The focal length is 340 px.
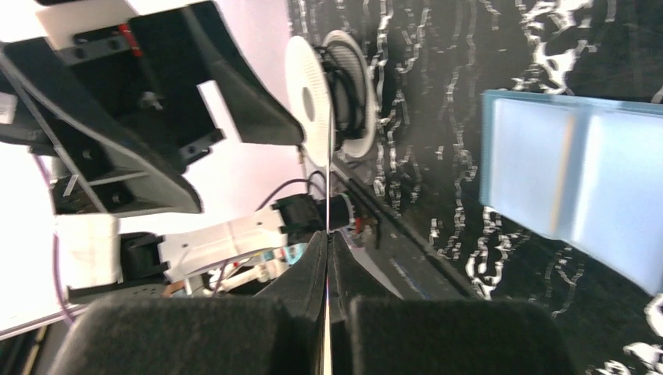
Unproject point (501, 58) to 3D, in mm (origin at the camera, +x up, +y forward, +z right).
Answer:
(102, 259, 130)

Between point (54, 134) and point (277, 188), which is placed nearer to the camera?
point (54, 134)

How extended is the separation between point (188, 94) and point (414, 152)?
264 mm

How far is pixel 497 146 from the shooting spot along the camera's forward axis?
0.903ft

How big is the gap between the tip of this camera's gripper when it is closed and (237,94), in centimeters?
13.1

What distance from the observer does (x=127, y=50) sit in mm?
209

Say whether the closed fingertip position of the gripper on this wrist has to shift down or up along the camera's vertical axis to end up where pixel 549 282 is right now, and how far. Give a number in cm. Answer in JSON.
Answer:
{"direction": "down", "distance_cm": 5.6}

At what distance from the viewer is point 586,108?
0.204m

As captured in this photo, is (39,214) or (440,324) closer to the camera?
(440,324)

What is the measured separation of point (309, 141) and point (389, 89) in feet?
0.625

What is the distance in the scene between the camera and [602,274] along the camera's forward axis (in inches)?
9.10

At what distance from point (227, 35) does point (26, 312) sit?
98.1 centimetres

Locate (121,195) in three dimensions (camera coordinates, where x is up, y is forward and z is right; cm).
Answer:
(-0.3, 20.3, -12.7)

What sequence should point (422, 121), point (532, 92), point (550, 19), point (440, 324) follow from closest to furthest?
point (440, 324) → point (550, 19) → point (532, 92) → point (422, 121)

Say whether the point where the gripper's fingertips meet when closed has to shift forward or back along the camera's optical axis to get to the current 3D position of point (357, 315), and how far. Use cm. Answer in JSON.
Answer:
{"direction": "back", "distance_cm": 11.3}

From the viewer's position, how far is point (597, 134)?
200 mm

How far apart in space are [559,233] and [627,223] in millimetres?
48

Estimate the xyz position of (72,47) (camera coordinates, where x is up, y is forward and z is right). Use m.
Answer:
(0.080, 0.186, -0.144)

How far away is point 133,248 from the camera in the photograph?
49.3 cm

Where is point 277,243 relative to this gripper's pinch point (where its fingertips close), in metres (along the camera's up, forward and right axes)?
(-0.069, 0.419, -0.089)

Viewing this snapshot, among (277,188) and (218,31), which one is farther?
(277,188)

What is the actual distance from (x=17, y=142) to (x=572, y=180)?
399 millimetres

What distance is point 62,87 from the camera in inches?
6.69

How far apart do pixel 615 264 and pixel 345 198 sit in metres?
0.459

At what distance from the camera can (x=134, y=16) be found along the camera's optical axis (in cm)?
21.1

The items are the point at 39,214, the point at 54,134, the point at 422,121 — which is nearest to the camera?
the point at 54,134

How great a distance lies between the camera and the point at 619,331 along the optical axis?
0.758ft
